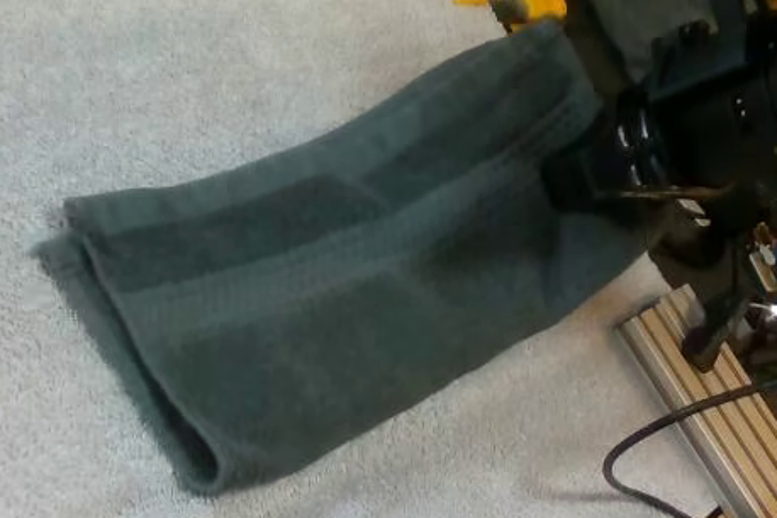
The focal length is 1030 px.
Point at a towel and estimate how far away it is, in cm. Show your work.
Pixel: (287, 298)
Endpoints: (307, 143), (407, 408)
Apparent size = sqrt((407 - 307)**2 + (408 - 143)**2) = 283 px
Physical size ~ 14.8 cm
Depth = focal length * physical size / apparent size = 1030 * 14.8 / 283 = 53.9 cm
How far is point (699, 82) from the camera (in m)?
0.42
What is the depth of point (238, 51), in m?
0.56
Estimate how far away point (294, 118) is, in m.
0.56
